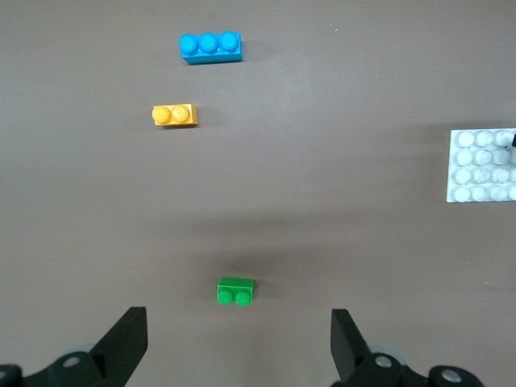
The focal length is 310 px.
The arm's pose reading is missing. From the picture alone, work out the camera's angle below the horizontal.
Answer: approx. 81 degrees
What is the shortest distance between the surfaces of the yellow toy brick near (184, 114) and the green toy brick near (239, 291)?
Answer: approx. 279 mm
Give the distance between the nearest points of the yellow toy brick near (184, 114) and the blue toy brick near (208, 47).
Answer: approx. 67 mm
